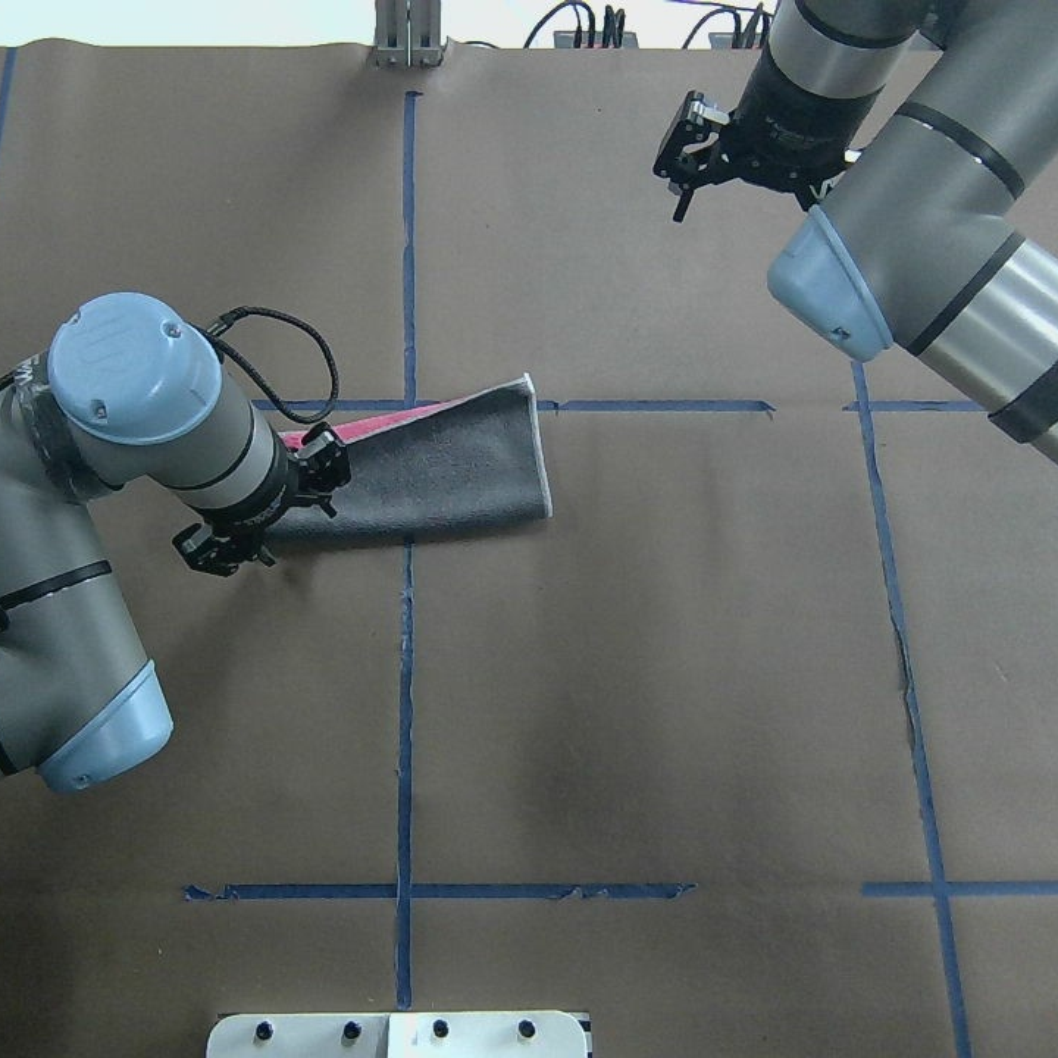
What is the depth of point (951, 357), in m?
0.512
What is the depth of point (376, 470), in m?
0.864
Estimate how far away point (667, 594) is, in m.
0.837
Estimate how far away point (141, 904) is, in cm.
75.1
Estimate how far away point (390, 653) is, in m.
0.820
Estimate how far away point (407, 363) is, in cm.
91.0
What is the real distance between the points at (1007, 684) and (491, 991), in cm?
47.1
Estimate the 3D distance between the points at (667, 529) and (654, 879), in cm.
27.9
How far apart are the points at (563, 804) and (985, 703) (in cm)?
34.5
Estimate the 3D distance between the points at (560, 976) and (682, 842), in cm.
13.2
